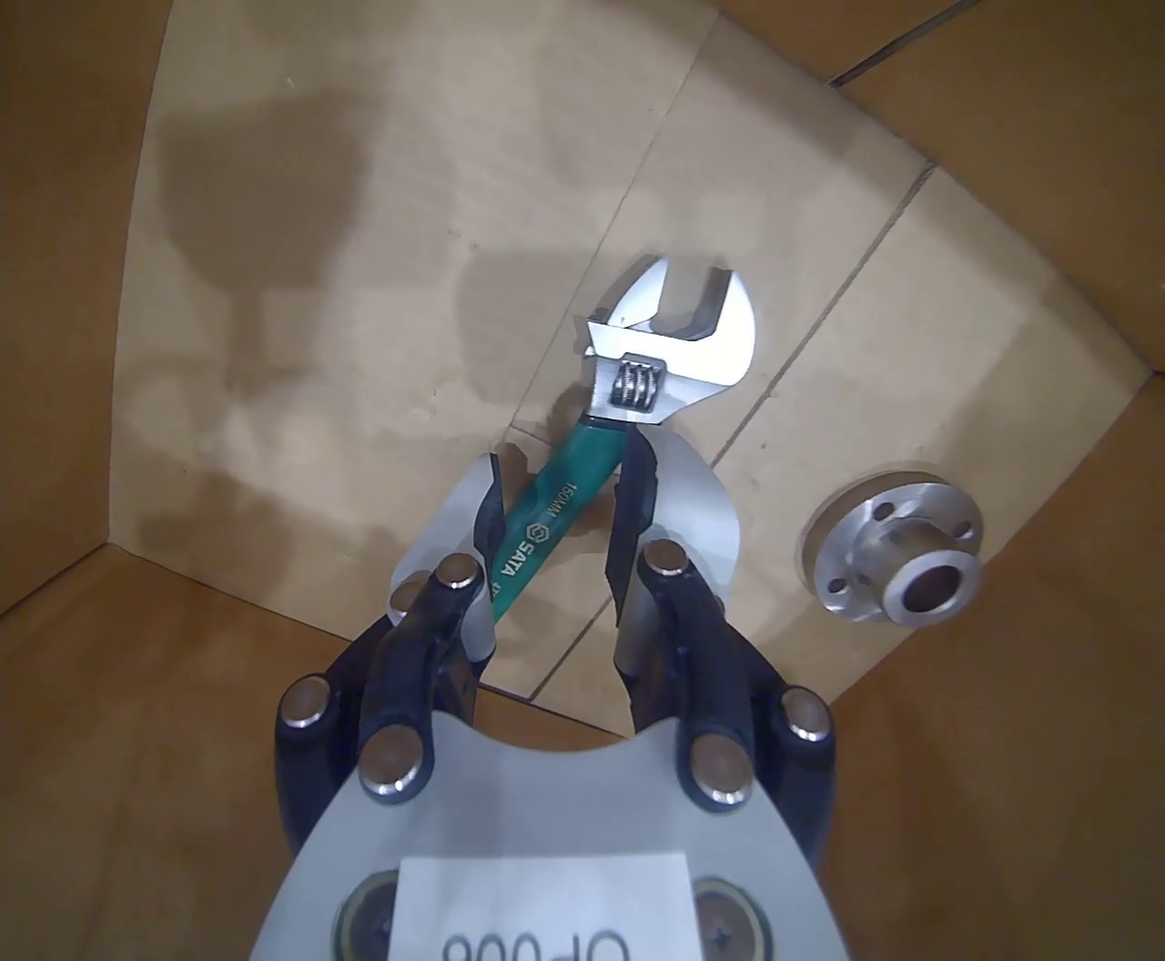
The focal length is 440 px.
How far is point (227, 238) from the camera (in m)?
0.107
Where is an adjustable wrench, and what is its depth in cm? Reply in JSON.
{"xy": [668, 347], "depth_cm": 11.0}
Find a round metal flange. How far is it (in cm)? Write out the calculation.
Pixel: (897, 555)
Opposite edges: (802, 533), (978, 557)
Size in pixels = √((978 − 802)² + (557 − 533)²) = 178 px
Real size ≈ 4.8 cm
Distance from the camera = focal length × real size / size in pixels = 440 × 4.8 / 178 = 11.9 cm
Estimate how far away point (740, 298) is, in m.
0.106
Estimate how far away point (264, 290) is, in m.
0.112
